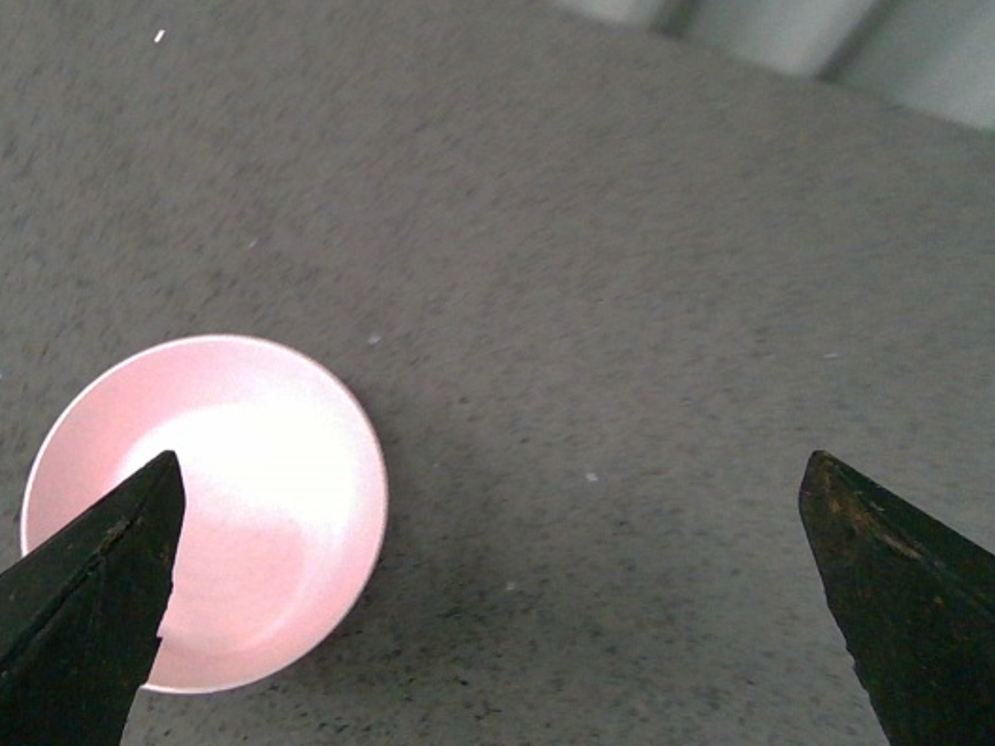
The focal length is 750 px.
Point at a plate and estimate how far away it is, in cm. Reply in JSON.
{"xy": [272, 439], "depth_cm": 30.7}
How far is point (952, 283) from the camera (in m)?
0.408
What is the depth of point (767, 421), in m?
0.350
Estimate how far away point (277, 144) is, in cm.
38.5
